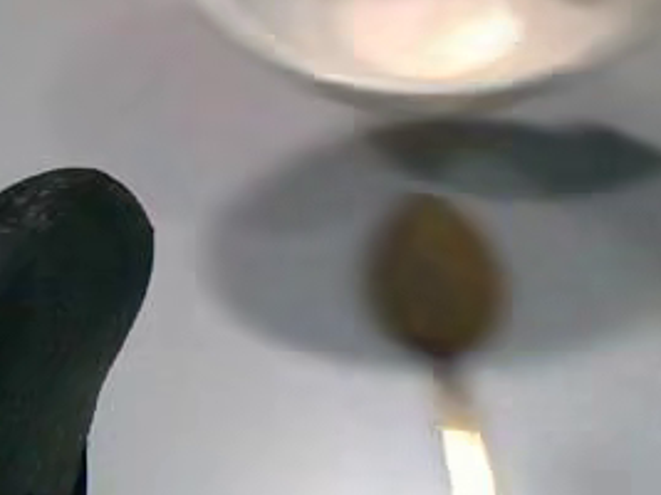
**From this vantage point, how far off is the point at (545, 142)? Reply in plain English.**
Somewhere near 374 mm.

**farther from camera: the point at (357, 355) or the point at (320, 139)? Reply in plain English.**
The point at (320, 139) is the more distant one.

**Along the viewing direction, how far away is the point at (481, 174)? Reply in plain English.**
That's 362 mm.

